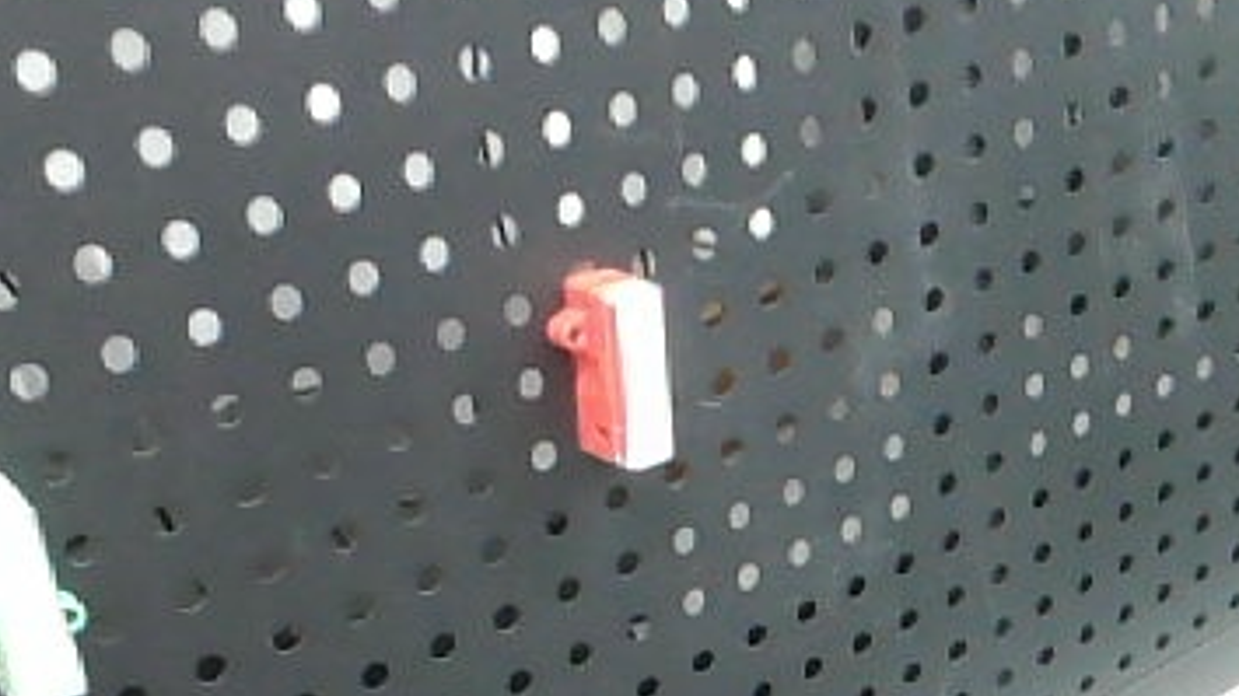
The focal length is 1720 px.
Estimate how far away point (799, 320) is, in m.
0.392
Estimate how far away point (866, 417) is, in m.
0.413
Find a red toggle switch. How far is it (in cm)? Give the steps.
Location: (621, 361)
Edges: (599, 266), (617, 468)
Size in pixels = sqrt((617 - 599)^2 + (468 - 266)^2) = 203 px
Actual size: about 4.0 cm
Distance from the camera = focal length * actual size / size in pixels = 1720 * 4.0 / 203 = 33.9 cm
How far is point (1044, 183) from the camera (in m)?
0.419
